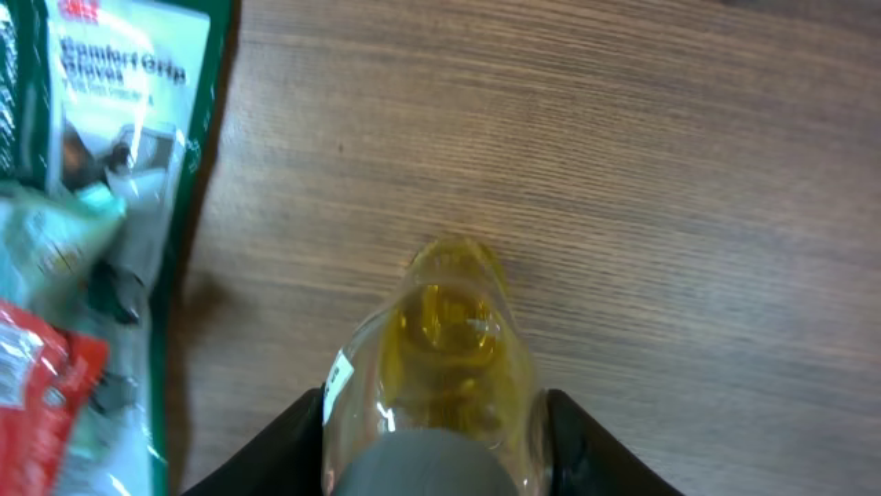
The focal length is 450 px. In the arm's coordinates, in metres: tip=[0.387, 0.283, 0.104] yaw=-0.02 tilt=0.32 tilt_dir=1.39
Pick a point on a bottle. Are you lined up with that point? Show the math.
Bottle: at (432, 371)
Where the gripper would land: (424, 294)
Error right in the picture ≈ -0.001 m
Error up in the picture ≈ 0.015 m, ignoring height (the point only appears below the landing spot because of the viewpoint)
Picture right, in the arm's axes = (cos(yaw), sin(yaw)) = (cos(-0.02), sin(-0.02)) = (1.000, -0.020)
Picture up, in the arm's axes = (-sin(yaw), cos(yaw)) = (0.020, 1.000)
Move = error right × picture right + error up × picture up = -0.001 × (1.000, -0.020) + 0.015 × (0.020, 1.000) = (-0.001, 0.015) m
New position = tip + move = (0.387, 0.283) + (-0.001, 0.015) = (0.386, 0.298) m
Distance to move = √((-0.001)² + 0.015²) = 0.015 m
Lined up (within 0.02 m)? 0.015 < 0.02, so yes
